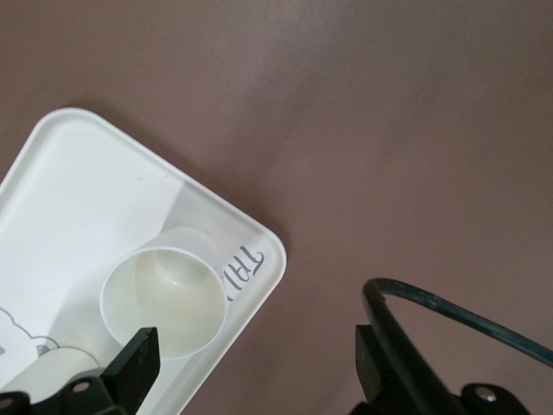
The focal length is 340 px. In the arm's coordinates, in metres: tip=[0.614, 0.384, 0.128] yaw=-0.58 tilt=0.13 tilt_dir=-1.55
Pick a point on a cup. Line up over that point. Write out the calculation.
Cup: pixel (166, 287)
Spot straight below the gripper: (253, 246)
Gap right in the picture ≈ -0.075 m
Gap up in the picture ≈ -0.035 m
Picture right, in the arm's axes = (cos(yaw), sin(yaw)) = (cos(-0.58), sin(-0.58)) = (0.836, -0.548)
Picture up, in the arm's axes = (-sin(yaw), cos(yaw)) = (0.548, 0.836)
Move = gap right × picture right + gap up × picture up = -0.075 × (0.836, -0.548) + (-0.035) × (0.548, 0.836) = (-0.082, 0.012) m
Target = tip + move = (0.614, 0.384) + (-0.082, 0.012) = (0.532, 0.396) m
Length of the move = √((-0.082)² + 0.012²) = 0.083 m
Lined up before moving (within 0.02 m)? 0.083 ≥ 0.02, so no
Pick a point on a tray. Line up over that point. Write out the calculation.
Tray: pixel (87, 194)
Spot straight below the gripper: (253, 246)
Gap right in the picture ≈ -0.130 m
Gap up in the picture ≈ 0.049 m
Picture right, in the arm's axes = (cos(yaw), sin(yaw)) = (cos(-0.58), sin(-0.58)) = (0.836, -0.548)
Picture up, in the arm's axes = (-sin(yaw), cos(yaw)) = (0.548, 0.836)
Move = gap right × picture right + gap up × picture up = -0.130 × (0.836, -0.548) + 0.049 × (0.548, 0.836) = (-0.082, 0.112) m
Target = tip + move = (0.614, 0.384) + (-0.082, 0.112) = (0.532, 0.496) m
Length of the move = √((-0.082)² + 0.112²) = 0.139 m
Lined up before moving (within 0.02 m)? 0.139 ≥ 0.02, so no
